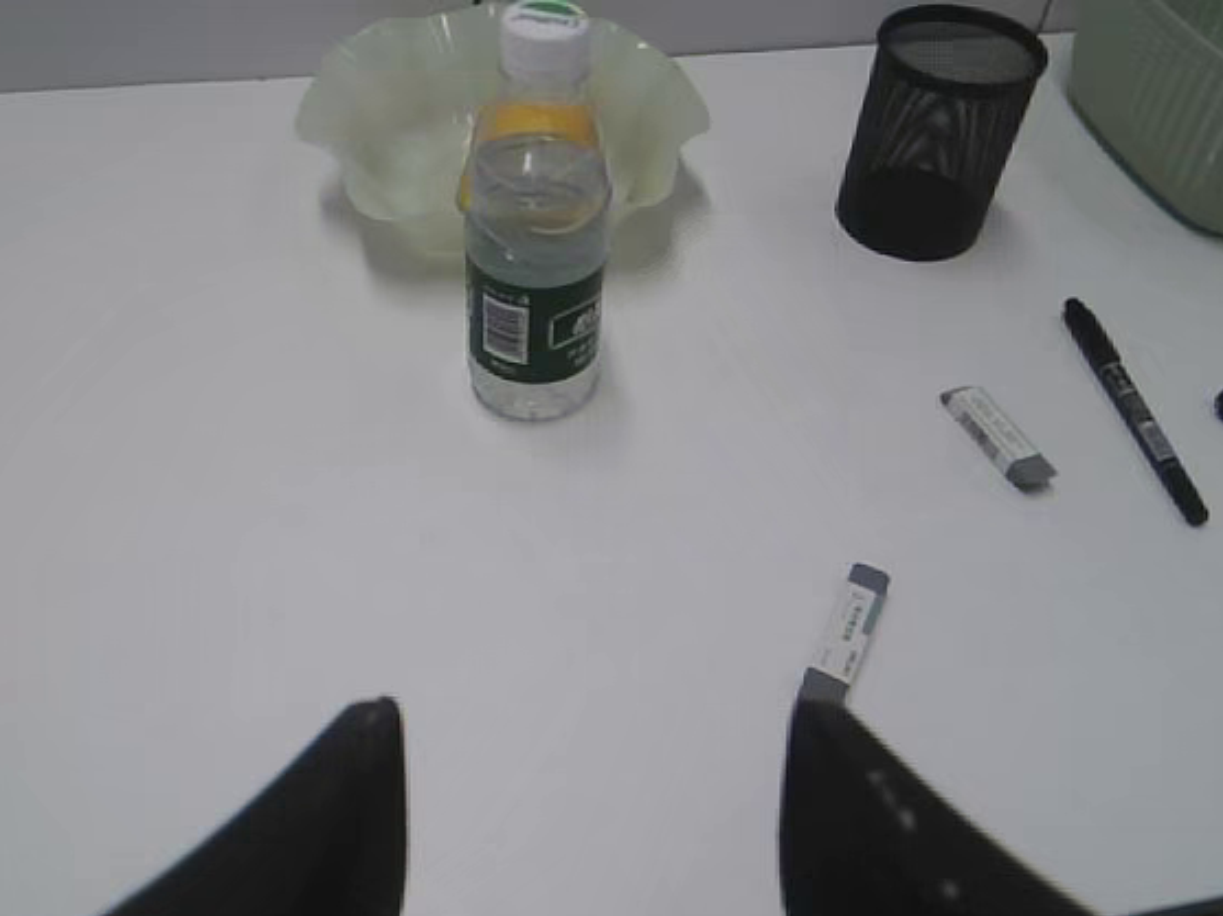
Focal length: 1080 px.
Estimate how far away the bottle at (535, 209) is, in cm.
42.1
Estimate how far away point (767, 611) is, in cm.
42.4
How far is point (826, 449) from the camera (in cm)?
48.2
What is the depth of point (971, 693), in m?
0.40
